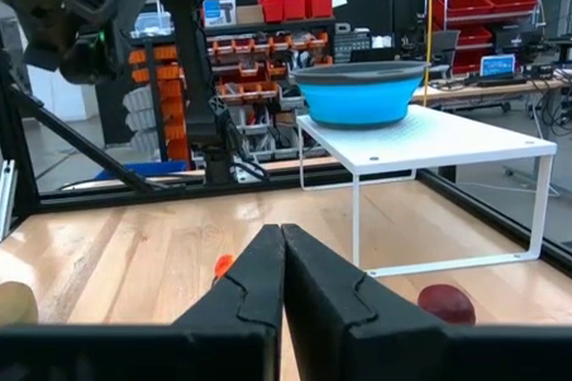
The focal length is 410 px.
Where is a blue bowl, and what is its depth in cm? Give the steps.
Position in the image: (358, 94)
Edges: (305, 97), (412, 92)
Apparent size = √((412 − 305)² + (97 − 92)²) = 107 px
Real size ≈ 14.3 cm
Depth = focal length × real size / apparent size = 410 × 14.3 / 107 = 54.8 cm
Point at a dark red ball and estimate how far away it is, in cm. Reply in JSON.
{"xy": [443, 300], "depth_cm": 35.2}
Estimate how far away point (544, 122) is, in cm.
270.4
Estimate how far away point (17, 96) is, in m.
0.697
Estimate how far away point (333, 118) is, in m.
0.573
